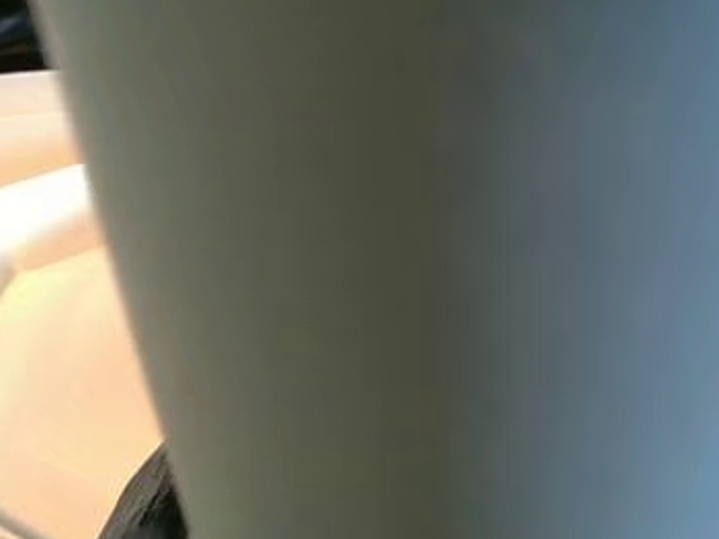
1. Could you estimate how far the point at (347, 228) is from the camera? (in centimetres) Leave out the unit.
5.1
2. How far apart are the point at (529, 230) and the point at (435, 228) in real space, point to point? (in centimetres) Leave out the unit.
0.6
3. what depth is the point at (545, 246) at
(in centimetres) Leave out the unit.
4.8
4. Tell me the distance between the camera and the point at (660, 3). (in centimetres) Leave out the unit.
4.2
